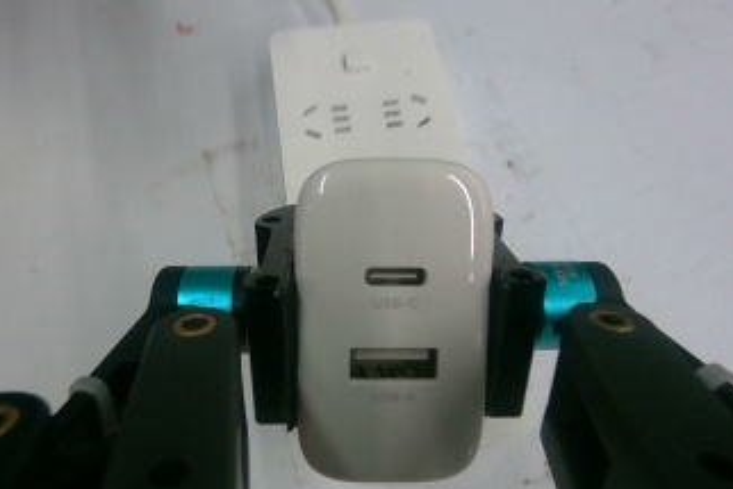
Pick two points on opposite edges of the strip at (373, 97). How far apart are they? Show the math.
Physical size ≈ 8.6 cm
Endpoints: (278, 120), (446, 80)
Size in the image = √((446 - 278)² + (120 - 80)²) = 173 px
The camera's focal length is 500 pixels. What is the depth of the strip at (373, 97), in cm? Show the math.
Distance from the camera = focal length × physical size / size in the image = 500 × 8.6 / 173 = 24.9 cm
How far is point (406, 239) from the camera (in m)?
0.088
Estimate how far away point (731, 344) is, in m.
0.227
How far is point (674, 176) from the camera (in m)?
0.259
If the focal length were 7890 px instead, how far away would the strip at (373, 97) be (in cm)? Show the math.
Distance from the camera = focal length × physical size / size in the image = 7890 × 8.6 / 173 = 392.2 cm
